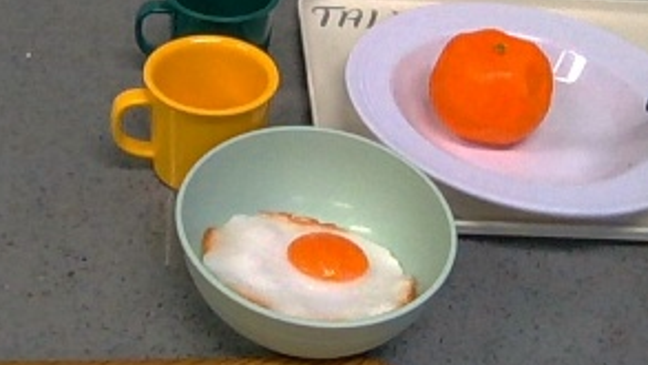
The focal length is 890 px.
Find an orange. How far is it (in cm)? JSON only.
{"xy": [494, 82], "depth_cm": 52.9}
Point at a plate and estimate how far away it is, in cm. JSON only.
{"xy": [602, 155], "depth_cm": 56.2}
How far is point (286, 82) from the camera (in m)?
0.621
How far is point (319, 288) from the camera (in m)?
0.426
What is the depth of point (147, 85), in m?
0.490
